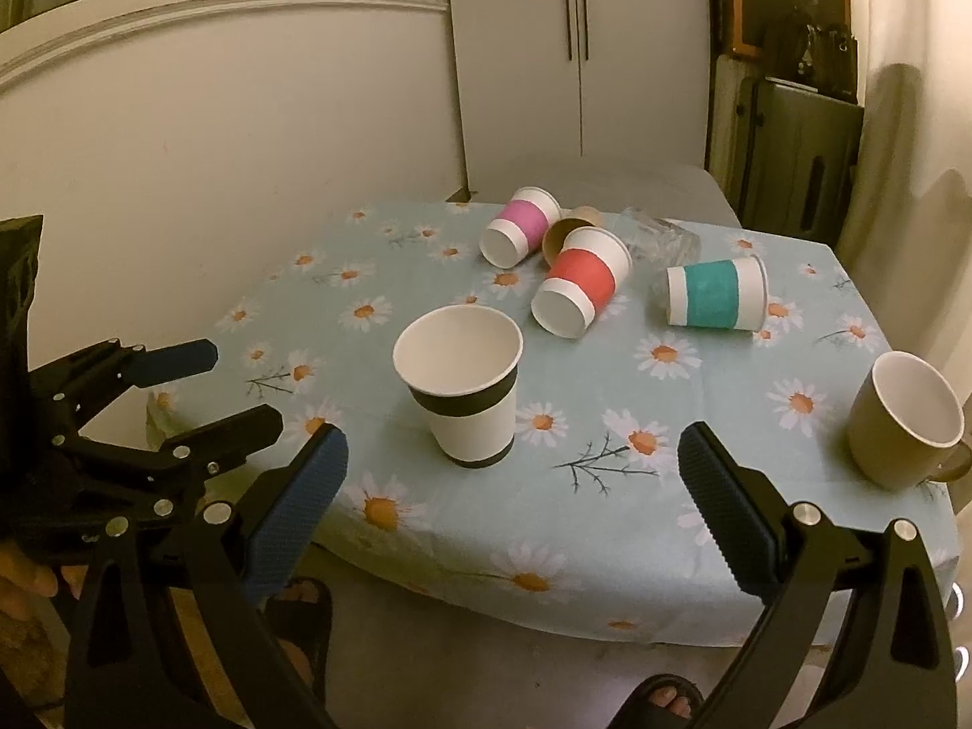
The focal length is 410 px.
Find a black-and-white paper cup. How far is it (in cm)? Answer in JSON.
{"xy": [456, 358], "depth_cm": 23.0}
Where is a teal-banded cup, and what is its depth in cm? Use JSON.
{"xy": [725, 295], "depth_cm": 32.5}
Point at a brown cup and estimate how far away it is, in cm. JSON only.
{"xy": [583, 215], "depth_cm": 43.6}
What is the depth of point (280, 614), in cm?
44.7
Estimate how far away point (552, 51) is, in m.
1.33
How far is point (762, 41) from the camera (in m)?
0.86
